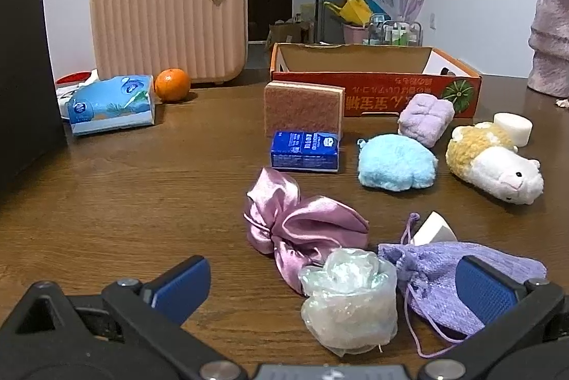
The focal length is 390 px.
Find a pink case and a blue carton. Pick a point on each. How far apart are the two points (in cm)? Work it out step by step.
Pink case: pixel (169, 21), depth ≈ 61.5 cm
Blue carton: pixel (306, 151), depth ≈ 41.9 cm
Gap across the image ≈ 36.0 cm
Depth gap = 61.5 − 41.9 = 19.6 cm
Straight-line distance = √(gap across the image² + depth gap²) = √(36.0² + 19.6²) = 41.0 cm
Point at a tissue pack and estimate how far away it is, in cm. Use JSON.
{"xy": [111, 104], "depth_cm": 48.6}
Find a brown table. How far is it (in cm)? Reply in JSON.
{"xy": [131, 191], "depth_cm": 37.6}
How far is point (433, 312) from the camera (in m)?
0.237
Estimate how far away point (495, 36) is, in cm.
139.5
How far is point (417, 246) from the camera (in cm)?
27.2
